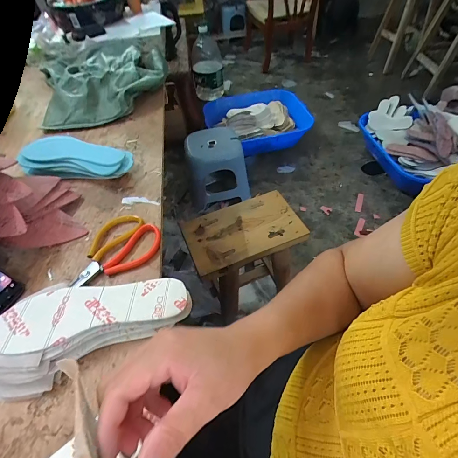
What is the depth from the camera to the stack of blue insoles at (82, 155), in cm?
56.7
